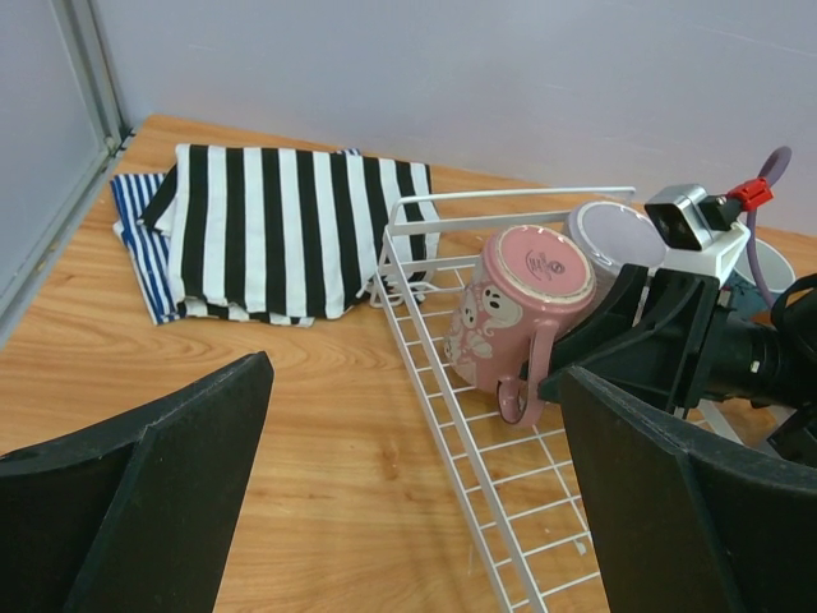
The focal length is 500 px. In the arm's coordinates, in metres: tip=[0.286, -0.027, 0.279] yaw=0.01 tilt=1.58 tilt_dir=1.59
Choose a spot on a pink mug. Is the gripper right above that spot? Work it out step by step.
Pink mug: pixel (531, 287)
Where the gripper would land: (340, 579)
Offset right in the image ≈ 0.097 m
Offset up in the image ≈ 0.150 m
Image right, in the arm's axes = (cos(yaw), sin(yaw)) = (cos(0.01), sin(0.01)) = (1.000, 0.010)
Image up, in the arm's axes = (-sin(yaw), cos(yaw)) = (-0.010, 1.000)
Move = offset right * image right + offset up * image up = 0.097 * (1.000, 0.010) + 0.150 * (-0.010, 1.000) = (0.096, 0.151) m
New position = tip + move = (0.286, -0.027) + (0.096, 0.151) = (0.382, 0.124) m
Distance to move = sqrt(0.096^2 + 0.151^2) = 0.179 m
Lined up (within 0.02 m)? 0.179 >= 0.02, so no
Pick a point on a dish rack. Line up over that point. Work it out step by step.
Dish rack: pixel (512, 475)
Where the gripper would land: (340, 579)
Offset right in the image ≈ 0.136 m
Offset up in the image ≈ 0.089 m
Image right, in the arm's axes = (cos(yaw), sin(yaw)) = (cos(0.01), sin(0.01)) = (1.000, 0.010)
Image up, in the arm's axes = (-sin(yaw), cos(yaw)) = (-0.010, 1.000)
Move = offset right * image right + offset up * image up = 0.136 * (1.000, 0.010) + 0.089 * (-0.010, 1.000) = (0.135, 0.090) m
New position = tip + move = (0.286, -0.027) + (0.135, 0.090) = (0.421, 0.063) m
Distance to move = sqrt(0.135^2 + 0.090^2) = 0.162 m
Lined up before the move (within 0.02 m)? 0.162 >= 0.02, so no
